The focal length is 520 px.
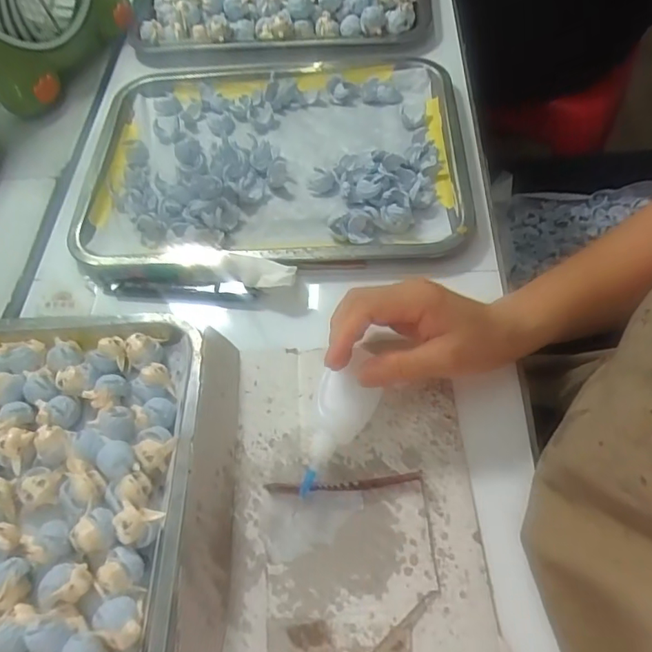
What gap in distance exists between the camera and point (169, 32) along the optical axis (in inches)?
23.37

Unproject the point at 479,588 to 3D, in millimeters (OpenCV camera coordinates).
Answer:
(90, 154, 307)

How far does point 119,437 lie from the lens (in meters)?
0.35

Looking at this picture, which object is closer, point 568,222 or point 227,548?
point 227,548

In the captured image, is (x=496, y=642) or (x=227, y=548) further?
(x=227, y=548)

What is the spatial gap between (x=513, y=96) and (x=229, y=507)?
3.776 ft

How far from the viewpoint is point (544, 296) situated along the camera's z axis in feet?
1.20

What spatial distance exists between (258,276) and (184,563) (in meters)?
0.22

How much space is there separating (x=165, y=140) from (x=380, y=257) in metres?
0.27

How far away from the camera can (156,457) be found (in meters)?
0.34

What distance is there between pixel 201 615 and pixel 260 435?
0.12 metres

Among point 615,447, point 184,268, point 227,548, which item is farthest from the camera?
point 184,268

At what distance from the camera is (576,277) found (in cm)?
37.8

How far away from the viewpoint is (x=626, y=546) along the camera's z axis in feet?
0.82

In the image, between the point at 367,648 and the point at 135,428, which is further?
the point at 135,428

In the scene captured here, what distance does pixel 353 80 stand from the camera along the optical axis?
1.809ft

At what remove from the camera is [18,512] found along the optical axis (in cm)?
34.2

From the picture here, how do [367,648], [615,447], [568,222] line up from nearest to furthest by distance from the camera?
[615,447]
[367,648]
[568,222]

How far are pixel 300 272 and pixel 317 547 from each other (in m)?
0.21

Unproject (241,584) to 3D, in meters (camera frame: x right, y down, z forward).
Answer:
(-0.051, 0.156, 0.316)

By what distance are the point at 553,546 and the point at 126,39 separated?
66.8 cm

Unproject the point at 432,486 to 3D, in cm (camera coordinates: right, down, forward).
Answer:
(6.9, 10.5, 34.1)

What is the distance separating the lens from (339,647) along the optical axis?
29.3 cm
